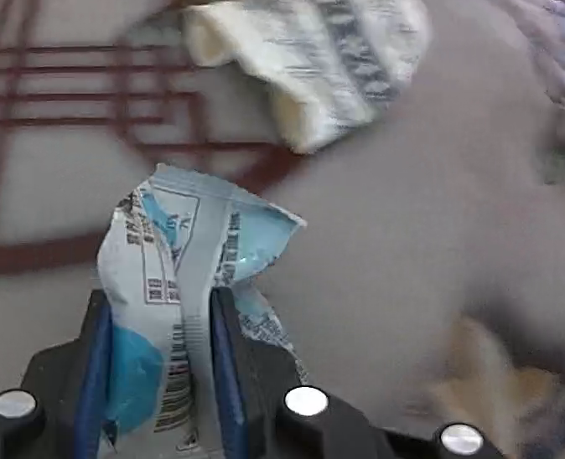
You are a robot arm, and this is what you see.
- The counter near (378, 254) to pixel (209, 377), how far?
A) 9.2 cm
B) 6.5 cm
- A)
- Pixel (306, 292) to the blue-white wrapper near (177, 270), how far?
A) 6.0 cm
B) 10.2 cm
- A)
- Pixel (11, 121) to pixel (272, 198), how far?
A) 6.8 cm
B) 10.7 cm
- B)
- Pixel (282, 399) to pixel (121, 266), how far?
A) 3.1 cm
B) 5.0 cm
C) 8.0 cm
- B)
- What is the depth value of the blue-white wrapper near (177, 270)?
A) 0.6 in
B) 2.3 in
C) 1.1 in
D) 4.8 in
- D)
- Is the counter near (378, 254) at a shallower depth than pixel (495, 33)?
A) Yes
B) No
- A)
